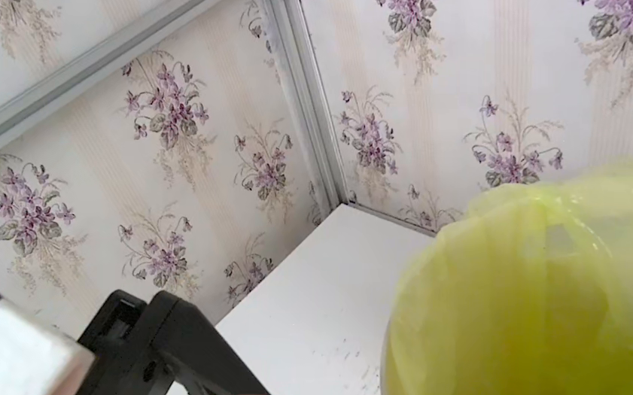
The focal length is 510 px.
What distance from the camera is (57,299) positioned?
2.087 feet

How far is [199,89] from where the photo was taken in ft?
2.381

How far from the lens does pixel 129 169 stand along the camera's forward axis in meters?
0.676

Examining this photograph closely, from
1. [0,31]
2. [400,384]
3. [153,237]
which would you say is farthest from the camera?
[153,237]

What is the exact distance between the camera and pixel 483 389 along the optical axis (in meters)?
0.368

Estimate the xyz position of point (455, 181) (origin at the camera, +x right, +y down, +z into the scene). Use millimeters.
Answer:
(190, -14, 741)

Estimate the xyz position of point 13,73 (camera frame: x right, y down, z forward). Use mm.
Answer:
(-338, -126, 557)

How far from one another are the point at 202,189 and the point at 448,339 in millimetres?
519

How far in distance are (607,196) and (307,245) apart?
1.829 ft

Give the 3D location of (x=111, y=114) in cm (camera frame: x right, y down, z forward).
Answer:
(-26.3, -9.5, 64.5)

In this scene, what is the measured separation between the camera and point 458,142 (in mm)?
706

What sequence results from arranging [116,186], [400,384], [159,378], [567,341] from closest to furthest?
[159,378] < [400,384] < [567,341] < [116,186]

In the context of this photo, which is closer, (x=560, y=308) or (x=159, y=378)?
(x=159, y=378)

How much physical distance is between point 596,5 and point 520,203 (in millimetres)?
275

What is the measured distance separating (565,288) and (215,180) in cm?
53.7

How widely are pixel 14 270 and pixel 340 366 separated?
42.8 centimetres

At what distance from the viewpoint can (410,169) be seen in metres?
0.787

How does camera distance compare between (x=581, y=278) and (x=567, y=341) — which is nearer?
(x=581, y=278)

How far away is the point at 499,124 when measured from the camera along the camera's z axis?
2.141 ft

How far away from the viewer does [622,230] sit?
1.071 ft

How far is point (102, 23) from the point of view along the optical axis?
2.021 feet

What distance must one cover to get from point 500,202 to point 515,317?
81 millimetres

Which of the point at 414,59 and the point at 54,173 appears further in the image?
the point at 414,59
